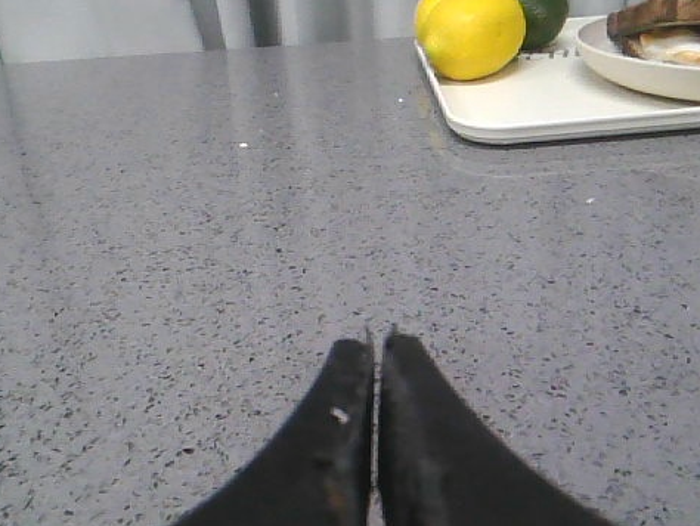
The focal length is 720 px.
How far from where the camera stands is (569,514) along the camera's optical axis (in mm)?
70

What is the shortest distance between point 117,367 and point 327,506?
0.20 meters

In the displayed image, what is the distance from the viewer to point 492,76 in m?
0.53

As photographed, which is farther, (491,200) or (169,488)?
(491,200)

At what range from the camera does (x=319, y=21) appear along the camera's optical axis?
2.328ft

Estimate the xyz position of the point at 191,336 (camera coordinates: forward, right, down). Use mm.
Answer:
(272, -58, 27)

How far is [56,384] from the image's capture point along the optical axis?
25.4 cm

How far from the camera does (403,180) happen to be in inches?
14.98

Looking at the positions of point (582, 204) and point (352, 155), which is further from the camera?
point (352, 155)

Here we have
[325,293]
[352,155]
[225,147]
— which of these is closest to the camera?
[325,293]

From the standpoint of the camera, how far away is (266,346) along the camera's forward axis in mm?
261

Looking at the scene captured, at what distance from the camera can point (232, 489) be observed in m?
0.08

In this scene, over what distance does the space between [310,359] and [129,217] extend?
163 mm

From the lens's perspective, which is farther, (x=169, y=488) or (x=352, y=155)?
(x=352, y=155)

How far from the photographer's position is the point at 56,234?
0.36m

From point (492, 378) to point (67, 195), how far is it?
272 mm

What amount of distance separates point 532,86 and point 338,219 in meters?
0.23

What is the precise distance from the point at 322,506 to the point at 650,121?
0.39m

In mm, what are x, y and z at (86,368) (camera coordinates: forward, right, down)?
(261, -92, 37)

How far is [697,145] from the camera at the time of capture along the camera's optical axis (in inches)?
15.48

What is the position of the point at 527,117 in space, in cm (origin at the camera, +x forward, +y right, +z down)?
(44.8, 11.2, -9.1)

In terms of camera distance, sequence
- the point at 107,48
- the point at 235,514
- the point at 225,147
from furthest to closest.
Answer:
the point at 107,48 > the point at 225,147 > the point at 235,514

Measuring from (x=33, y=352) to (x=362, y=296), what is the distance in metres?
0.12
